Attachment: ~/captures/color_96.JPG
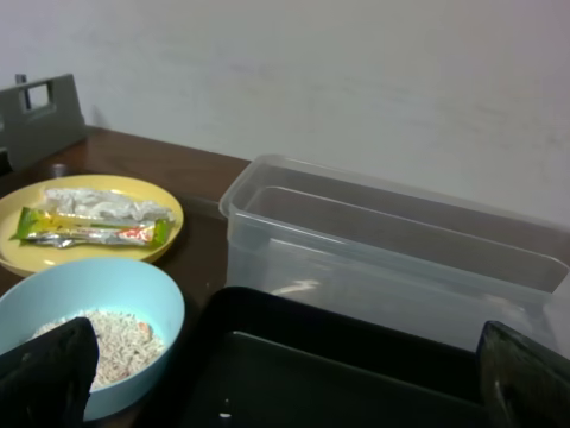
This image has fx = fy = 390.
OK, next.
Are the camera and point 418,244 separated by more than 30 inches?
Nope

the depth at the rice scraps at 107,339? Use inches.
10.9 inches

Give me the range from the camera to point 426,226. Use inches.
15.2 inches

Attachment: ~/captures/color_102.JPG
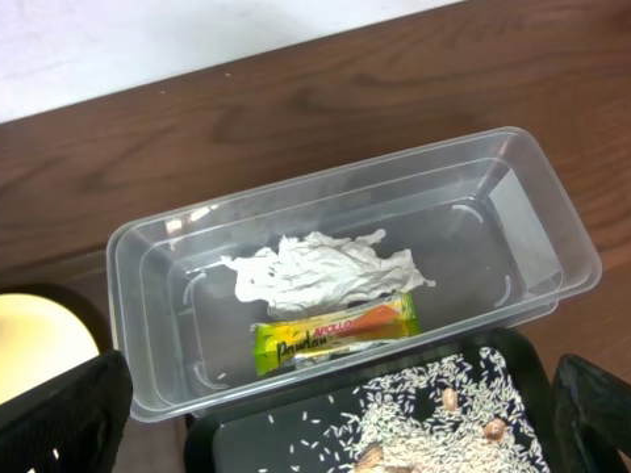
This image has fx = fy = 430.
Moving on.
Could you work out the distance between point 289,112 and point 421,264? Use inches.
8.5 inches

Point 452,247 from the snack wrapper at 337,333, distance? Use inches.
5.4 inches

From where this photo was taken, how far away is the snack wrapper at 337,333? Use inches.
13.6 inches

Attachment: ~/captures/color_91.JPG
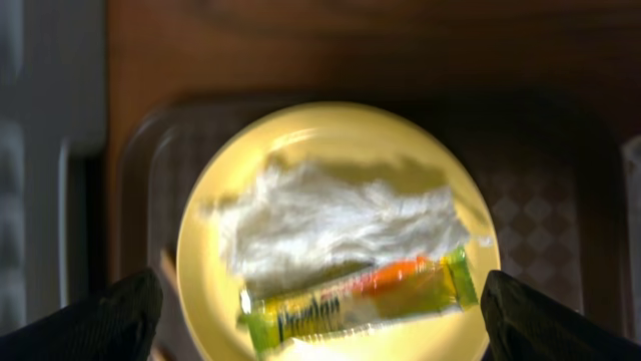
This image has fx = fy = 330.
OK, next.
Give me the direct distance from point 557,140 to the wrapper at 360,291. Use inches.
5.7 inches

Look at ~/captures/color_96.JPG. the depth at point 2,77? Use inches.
25.2 inches

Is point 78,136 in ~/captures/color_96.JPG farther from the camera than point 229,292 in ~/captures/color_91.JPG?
Yep

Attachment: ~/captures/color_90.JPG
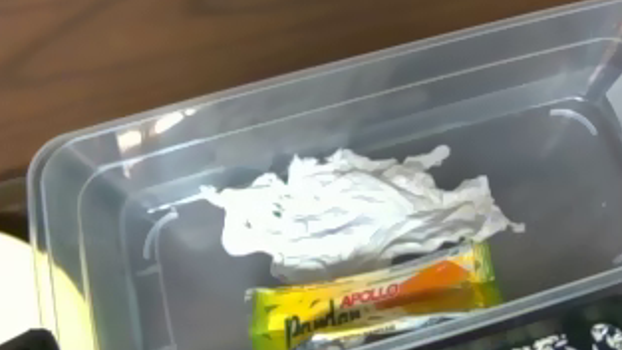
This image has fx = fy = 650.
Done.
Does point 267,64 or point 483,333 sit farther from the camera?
Point 267,64

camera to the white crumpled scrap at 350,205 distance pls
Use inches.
14.5 inches

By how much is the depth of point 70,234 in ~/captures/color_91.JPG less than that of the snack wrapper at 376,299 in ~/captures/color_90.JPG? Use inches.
5.4 inches

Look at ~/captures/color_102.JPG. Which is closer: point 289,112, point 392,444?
Point 392,444

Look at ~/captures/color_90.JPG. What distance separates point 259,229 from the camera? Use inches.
14.8 inches

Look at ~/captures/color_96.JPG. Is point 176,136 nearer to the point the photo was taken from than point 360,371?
Nope

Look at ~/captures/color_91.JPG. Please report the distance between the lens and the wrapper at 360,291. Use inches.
7.3 inches

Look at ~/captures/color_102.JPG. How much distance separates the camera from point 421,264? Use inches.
15.1 inches

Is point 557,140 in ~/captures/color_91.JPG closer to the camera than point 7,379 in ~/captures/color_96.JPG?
Nope

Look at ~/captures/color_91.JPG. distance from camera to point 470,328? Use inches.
7.1 inches

